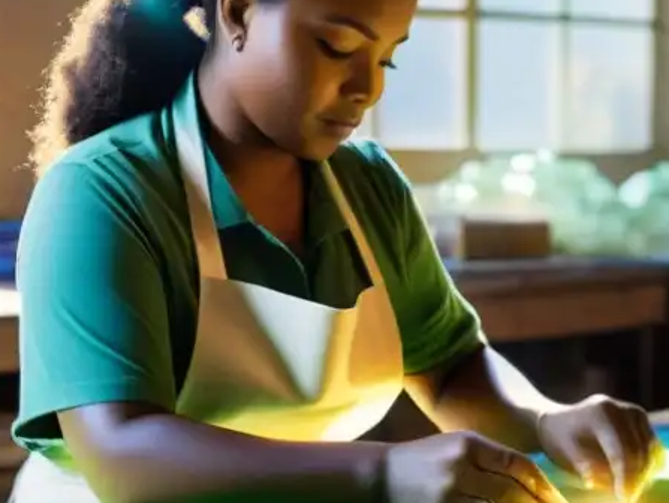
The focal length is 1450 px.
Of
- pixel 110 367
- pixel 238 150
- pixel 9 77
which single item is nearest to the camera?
pixel 110 367

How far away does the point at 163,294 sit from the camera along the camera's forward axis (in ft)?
4.61

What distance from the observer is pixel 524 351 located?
326cm

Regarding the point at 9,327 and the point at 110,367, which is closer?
the point at 110,367

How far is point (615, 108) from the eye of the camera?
3.77 m

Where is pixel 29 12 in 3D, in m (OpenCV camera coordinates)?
(-0.59, -0.46, 2.85)

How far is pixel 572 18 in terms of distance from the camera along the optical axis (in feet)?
12.0

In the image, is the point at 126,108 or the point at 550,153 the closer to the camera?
the point at 126,108

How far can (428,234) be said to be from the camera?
1.74 metres

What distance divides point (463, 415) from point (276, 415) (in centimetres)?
24

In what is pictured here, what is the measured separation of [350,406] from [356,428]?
0.08 metres

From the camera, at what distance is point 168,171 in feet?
4.85

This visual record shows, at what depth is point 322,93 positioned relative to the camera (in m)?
1.42

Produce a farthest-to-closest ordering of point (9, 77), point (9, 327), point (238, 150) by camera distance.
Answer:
point (9, 77) > point (9, 327) > point (238, 150)

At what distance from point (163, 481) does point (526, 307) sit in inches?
71.2

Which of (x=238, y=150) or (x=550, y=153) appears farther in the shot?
(x=550, y=153)

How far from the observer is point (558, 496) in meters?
1.24

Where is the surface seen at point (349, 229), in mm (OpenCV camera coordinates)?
(17, -24, 1610)

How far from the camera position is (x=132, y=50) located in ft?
5.23

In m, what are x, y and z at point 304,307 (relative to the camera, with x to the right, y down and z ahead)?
(-0.03, 0.05, 1.45)

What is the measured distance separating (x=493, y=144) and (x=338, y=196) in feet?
6.54

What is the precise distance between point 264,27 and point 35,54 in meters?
1.55

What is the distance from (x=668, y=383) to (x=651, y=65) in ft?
2.95
